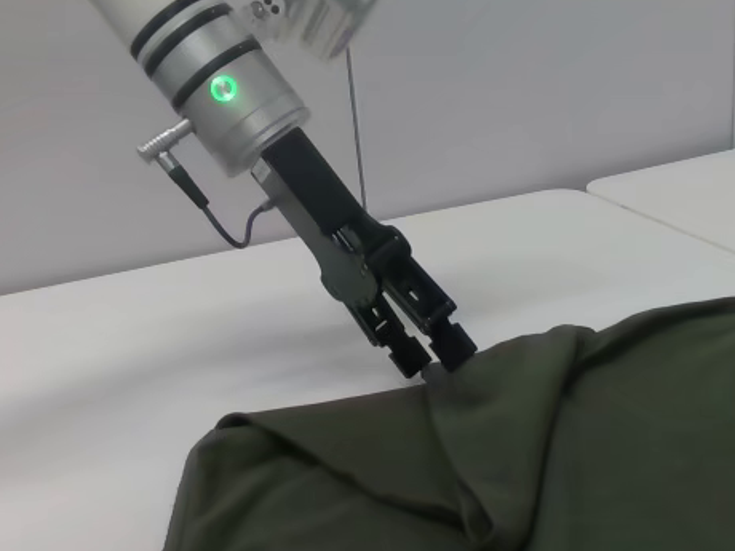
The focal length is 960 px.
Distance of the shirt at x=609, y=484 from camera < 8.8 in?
No.
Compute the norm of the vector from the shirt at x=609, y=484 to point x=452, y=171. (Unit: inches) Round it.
19 in.
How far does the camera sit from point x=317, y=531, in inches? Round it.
17 in.
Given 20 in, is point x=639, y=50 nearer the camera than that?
No.
